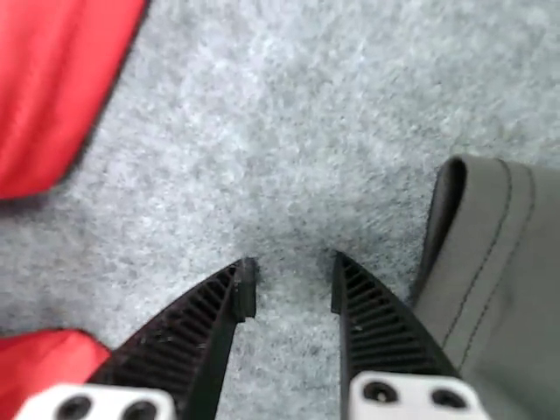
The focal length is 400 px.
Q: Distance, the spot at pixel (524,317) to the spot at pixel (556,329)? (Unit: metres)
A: About 0.013 metres.
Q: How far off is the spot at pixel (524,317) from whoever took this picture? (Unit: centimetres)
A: About 12.8 centimetres.
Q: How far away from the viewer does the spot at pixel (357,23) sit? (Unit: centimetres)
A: About 10.4 centimetres.
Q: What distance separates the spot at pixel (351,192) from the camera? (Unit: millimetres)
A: About 119 millimetres.
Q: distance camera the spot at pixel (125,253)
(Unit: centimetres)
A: About 12.3 centimetres.
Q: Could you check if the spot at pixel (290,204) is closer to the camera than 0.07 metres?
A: No.
